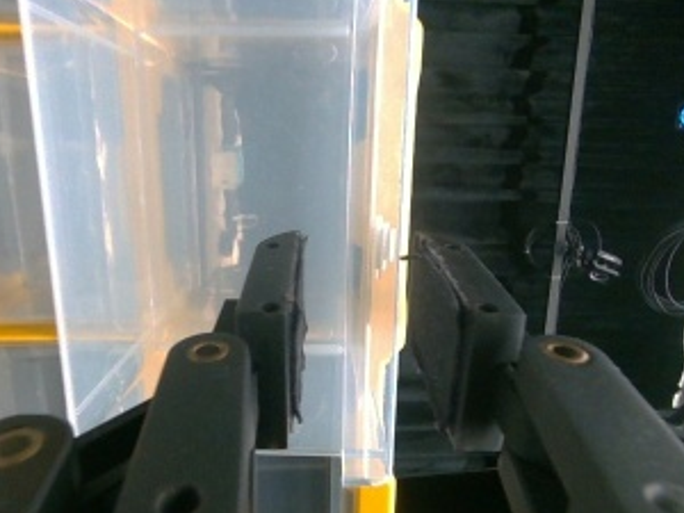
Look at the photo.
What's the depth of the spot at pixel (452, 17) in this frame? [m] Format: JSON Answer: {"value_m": 2.06}
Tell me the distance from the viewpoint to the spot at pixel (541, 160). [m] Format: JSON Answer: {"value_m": 2.16}
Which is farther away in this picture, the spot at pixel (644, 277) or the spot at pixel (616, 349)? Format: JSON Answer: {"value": "spot at pixel (616, 349)"}
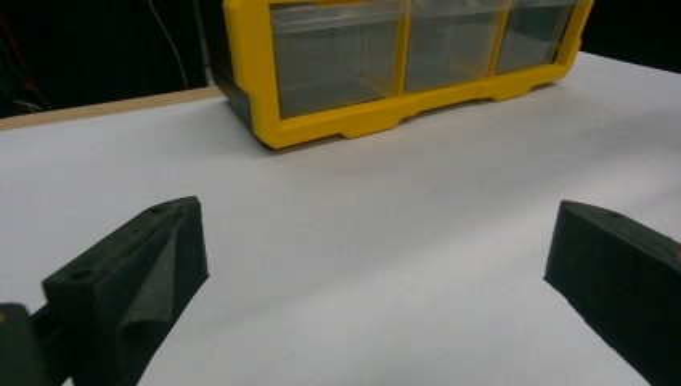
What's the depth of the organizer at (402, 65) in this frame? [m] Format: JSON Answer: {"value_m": 0.30}
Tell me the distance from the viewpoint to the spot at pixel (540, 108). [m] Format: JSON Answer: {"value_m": 0.37}
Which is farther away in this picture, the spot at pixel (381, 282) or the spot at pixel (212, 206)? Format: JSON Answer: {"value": "spot at pixel (212, 206)"}
